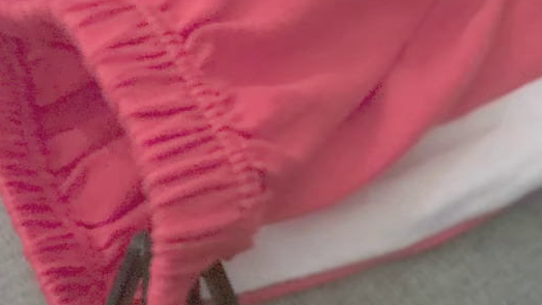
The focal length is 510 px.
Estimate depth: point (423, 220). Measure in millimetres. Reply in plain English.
The camera is separated from point (423, 220) by 129mm.
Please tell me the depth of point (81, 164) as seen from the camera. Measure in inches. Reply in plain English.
Point (81, 164) is at a depth of 4.3in.
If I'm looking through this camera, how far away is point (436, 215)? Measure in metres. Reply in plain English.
Point (436, 215) lies at roughly 0.130m from the camera.
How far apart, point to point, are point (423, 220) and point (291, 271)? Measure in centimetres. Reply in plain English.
The estimated distance from point (291, 271) to point (423, 220) is 3.5cm.
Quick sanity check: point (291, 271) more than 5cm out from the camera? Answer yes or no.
Yes.
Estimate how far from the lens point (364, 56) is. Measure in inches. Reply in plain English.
Seen from the camera, point (364, 56) lies at a depth of 5.0in.
